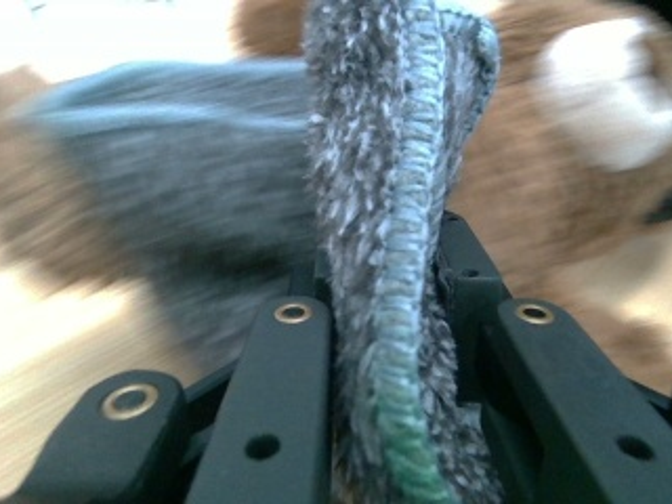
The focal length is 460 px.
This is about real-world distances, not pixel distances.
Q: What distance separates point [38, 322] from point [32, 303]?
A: 1.3 centimetres.
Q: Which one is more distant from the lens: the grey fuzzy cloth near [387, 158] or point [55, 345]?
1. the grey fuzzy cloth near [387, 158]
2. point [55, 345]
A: 2
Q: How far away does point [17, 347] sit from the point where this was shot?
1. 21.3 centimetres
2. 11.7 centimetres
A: 1
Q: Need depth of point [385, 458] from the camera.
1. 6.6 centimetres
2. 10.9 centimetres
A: 1
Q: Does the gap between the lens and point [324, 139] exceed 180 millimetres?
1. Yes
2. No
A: 2
